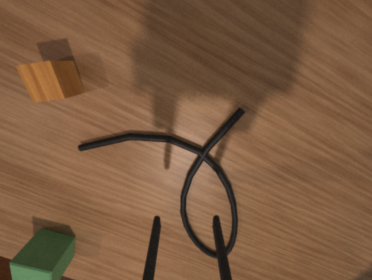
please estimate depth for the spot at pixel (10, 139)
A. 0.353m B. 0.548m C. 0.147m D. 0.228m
C
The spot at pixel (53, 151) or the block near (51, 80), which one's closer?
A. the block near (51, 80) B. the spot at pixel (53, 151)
A
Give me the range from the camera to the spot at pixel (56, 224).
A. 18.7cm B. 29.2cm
A
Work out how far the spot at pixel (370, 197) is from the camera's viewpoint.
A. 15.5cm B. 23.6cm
A
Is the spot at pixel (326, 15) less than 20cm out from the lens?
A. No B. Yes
B
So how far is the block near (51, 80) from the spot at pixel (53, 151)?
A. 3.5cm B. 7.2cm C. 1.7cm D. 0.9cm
B
